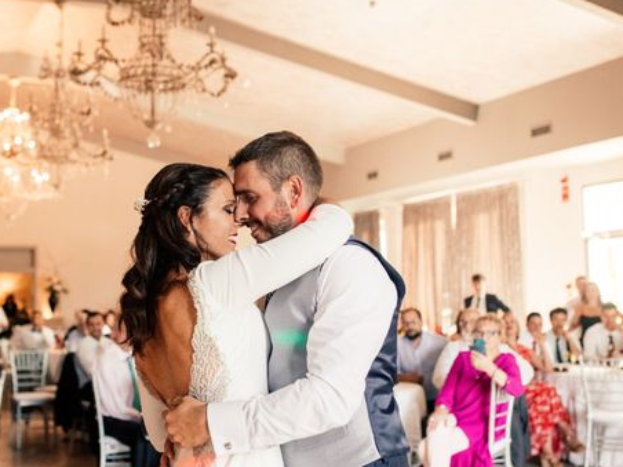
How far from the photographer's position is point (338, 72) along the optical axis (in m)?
10.9

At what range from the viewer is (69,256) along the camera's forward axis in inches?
684

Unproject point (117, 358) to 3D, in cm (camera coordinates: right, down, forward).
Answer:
(-132, 85, 611)

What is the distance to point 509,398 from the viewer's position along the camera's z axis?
5.59 meters

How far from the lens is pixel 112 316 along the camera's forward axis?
8.46 metres

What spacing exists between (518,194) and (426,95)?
7.57ft

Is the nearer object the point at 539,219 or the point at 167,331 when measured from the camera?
the point at 167,331

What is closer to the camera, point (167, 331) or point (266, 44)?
point (167, 331)

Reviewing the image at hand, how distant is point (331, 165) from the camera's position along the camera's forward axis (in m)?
15.5

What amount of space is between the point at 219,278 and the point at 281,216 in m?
0.25

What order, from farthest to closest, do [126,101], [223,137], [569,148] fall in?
[223,137] > [569,148] > [126,101]

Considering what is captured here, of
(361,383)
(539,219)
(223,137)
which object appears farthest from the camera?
(223,137)

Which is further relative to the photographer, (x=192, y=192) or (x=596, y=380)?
(x=596, y=380)

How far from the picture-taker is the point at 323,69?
10765 millimetres

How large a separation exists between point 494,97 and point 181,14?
560cm

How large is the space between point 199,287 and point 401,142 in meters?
11.9

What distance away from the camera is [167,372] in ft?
6.01

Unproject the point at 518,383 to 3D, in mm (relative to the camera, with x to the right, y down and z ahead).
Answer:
(1236, 895, 5476)

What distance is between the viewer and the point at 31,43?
12.7 meters

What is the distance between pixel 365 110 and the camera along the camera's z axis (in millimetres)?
12774

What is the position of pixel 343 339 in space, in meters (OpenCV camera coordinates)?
(0.06, 0.20, 1.69)

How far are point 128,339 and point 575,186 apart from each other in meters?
11.0

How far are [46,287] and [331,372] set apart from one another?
16.2 metres
